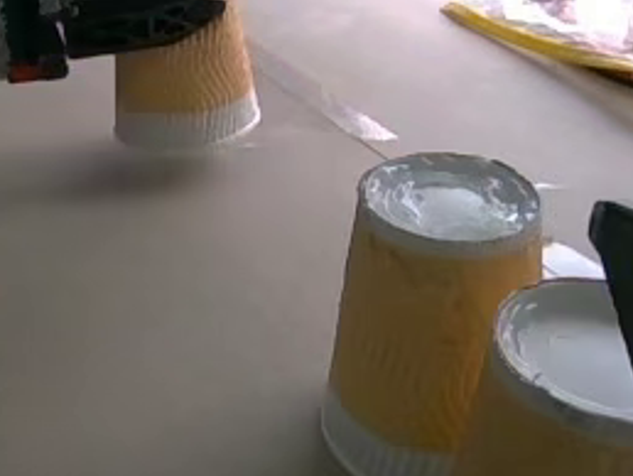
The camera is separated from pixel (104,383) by 0.337 meters.
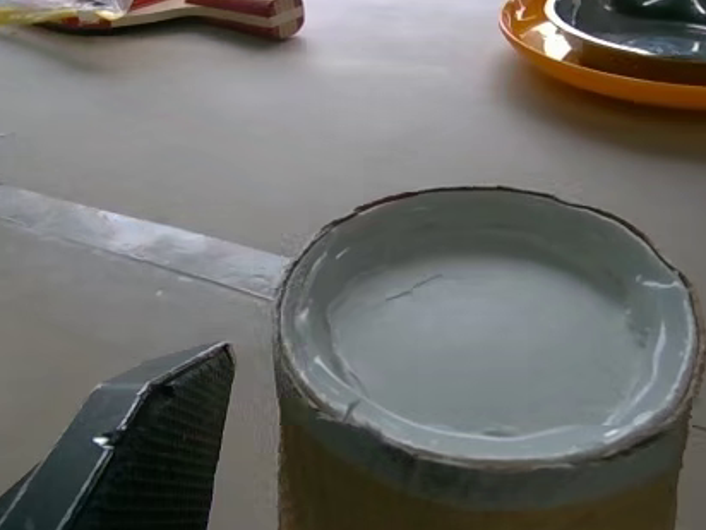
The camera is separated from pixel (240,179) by 0.312 meters.
